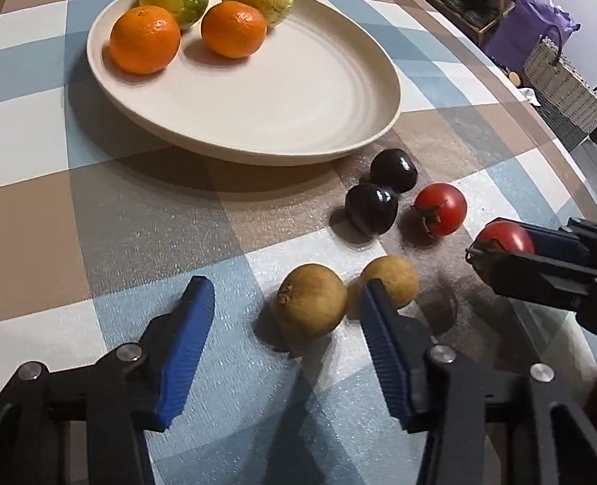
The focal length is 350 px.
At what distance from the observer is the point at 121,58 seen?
0.567 ft

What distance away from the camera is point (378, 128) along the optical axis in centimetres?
20.9

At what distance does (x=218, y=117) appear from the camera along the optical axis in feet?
0.645

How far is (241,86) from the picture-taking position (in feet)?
0.710

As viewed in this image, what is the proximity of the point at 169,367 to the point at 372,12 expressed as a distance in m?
0.454

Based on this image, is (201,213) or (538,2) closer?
(201,213)

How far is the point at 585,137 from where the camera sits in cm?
102.7

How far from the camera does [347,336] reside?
162 millimetres

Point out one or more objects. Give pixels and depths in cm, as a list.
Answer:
- plate [238,147]: 15.2 cm
- held tomato [503,239]: 15.5 cm

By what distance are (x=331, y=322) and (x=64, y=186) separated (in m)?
0.144

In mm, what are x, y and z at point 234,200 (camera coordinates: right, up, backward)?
(-33, 22, -178)

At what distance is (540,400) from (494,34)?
182.8 cm

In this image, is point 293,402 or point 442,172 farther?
point 442,172

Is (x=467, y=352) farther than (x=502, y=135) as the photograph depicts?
No

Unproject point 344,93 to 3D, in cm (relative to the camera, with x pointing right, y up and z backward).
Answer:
(3.6, 11.0, -24.4)

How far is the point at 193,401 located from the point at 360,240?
119mm

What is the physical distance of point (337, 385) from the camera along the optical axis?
149 millimetres

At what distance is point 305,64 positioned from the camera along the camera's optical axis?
250mm
